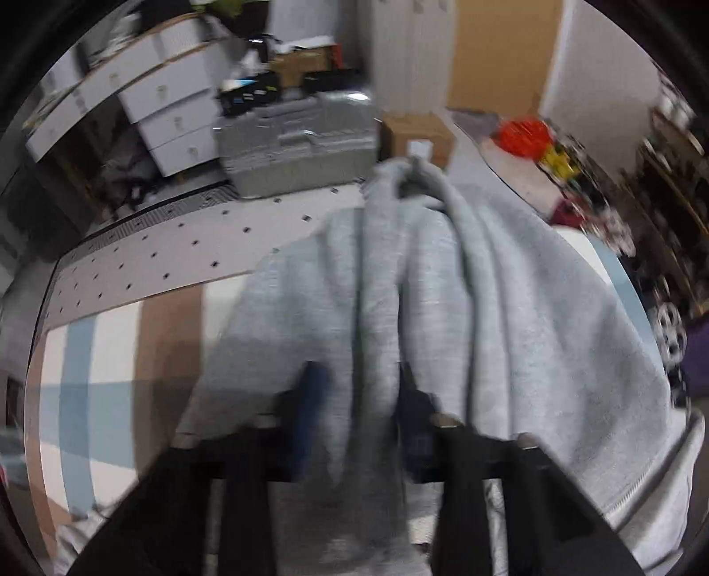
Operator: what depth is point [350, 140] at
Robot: The estimated depth of point [350, 140] from the camera is 0.631 m.
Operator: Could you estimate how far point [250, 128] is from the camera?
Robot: Measured from the camera, point [250, 128] is 0.534 m away.
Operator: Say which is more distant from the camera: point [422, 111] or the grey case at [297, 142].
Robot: Depth comparison of point [422, 111] and the grey case at [297, 142]: the farther is point [422, 111].
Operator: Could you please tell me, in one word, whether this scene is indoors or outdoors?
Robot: Indoors
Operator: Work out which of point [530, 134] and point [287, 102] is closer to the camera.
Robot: Measured from the camera, the closer of point [530, 134] and point [287, 102] is point [287, 102].
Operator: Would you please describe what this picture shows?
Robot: A gripper is positioned over a rumpled grey garment or cloth lying on a striped and checked covering, with drawers, boxes and assorted clutter in the background.
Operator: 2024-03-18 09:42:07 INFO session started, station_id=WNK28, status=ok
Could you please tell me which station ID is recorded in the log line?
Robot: The station ID is WNK28.
